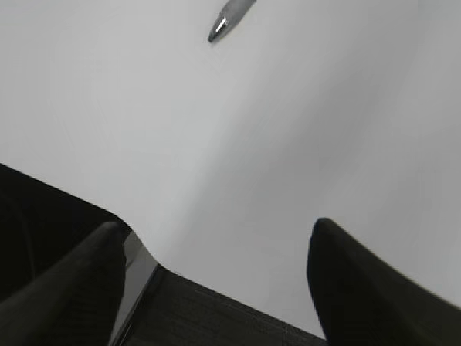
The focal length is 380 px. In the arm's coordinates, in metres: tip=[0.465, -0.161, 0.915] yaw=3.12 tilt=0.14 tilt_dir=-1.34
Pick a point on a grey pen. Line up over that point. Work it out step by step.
Grey pen: at (229, 11)
Going straight down, the gripper lands at: (220, 151)
Offset right in the picture ≈ 0.004 m
Offset up in the picture ≈ 0.084 m
Picture right, in the arm's axes = (cos(yaw), sin(yaw)) = (cos(3.12), sin(3.12)) = (-1.000, 0.022)
Picture up, in the arm's axes = (-sin(yaw), cos(yaw)) = (-0.022, -1.000)
Move = offset right * picture right + offset up * picture up = 0.004 * (-1.000, 0.022) + 0.084 * (-0.022, -1.000) = (-0.006, -0.084) m
New position = tip + move = (0.465, -0.161) + (-0.006, -0.084) = (0.459, -0.245) m
Distance to move = sqrt((-0.006)^2 + (-0.084)^2) = 0.084 m
Lined up to begin with (within 0.02 m)? 0.084 >= 0.02, so no
